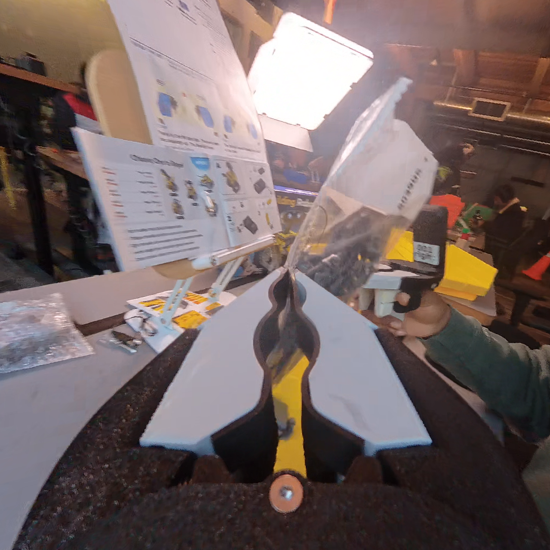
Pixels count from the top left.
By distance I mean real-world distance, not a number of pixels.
<question>So how far is pixel column 190, row 392 from pixel column 493, row 246?</question>
<answer>In the real scene, pixel column 190, row 392 and pixel column 493, row 246 are separated by 4322 mm, point to point.</answer>
<question>So how far is pixel column 297, row 203 from pixel column 251, row 191?</question>
<answer>In the real scene, pixel column 297, row 203 and pixel column 251, row 191 are separated by 273 mm, point to point.</answer>
<question>So how far is pixel column 447, row 410 from pixel column 503, row 3?</question>
<answer>In the real scene, pixel column 447, row 410 and pixel column 503, row 3 are separated by 4711 mm, point to point.</answer>
<question>Let me know the depth of pixel column 190, row 392.</question>
<answer>Pixel column 190, row 392 sits 75 mm from the camera.</answer>
<question>From this vantage point, how far off is pixel column 447, row 410?</question>
<answer>The camera is separated from pixel column 447, row 410 by 66 mm.</answer>
<question>Where along the depth axis is pixel column 251, row 191, counting from the camera?</question>
<answer>From where the picture was taken, pixel column 251, row 191 is about 530 mm away.</answer>
